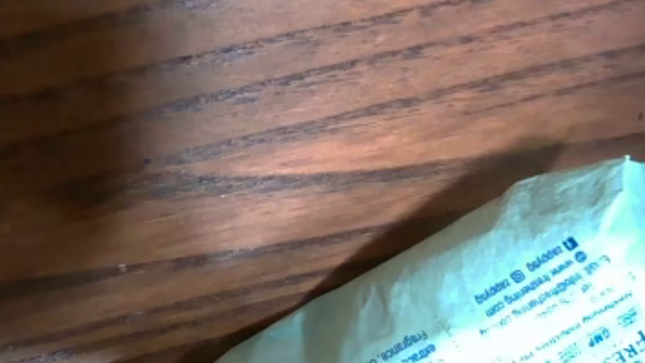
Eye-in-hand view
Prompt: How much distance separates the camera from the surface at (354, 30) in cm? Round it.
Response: 9

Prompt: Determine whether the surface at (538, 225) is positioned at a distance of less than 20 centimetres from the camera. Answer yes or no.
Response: Yes.

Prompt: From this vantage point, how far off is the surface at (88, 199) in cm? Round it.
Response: 8

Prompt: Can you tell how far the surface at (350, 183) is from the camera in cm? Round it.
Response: 10

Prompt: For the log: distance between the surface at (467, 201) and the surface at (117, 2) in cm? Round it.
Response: 7

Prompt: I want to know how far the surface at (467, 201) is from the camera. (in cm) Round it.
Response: 11

